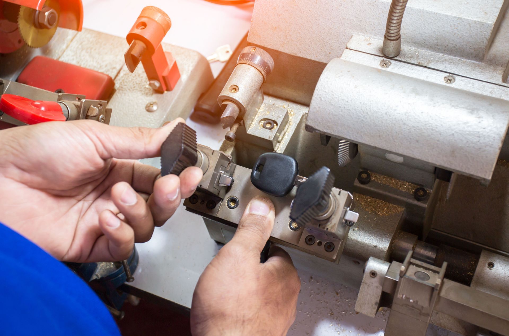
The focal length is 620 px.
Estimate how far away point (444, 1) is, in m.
0.39
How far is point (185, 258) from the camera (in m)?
0.47
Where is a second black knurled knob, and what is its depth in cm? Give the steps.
Location: (312, 197)
Opposite edges: (297, 223), (329, 169)
Size in the image = sqrt((329 - 297)^2 + (223 - 169)^2) = 63 px
Physical size ≈ 3.3 cm
Distance = focal length * physical size / size in the image = 620 * 3.3 / 63 = 32.5 cm
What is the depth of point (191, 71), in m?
0.52
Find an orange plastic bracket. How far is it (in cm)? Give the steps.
Location: (152, 50)
Opposite edges: (143, 8), (162, 91)
Size in the image = sqrt((162 - 143)^2 + (91 - 8)^2) = 85 px
Physical size ≈ 6.3 cm
Distance = focal length * physical size / size in the image = 620 * 6.3 / 85 = 46.0 cm
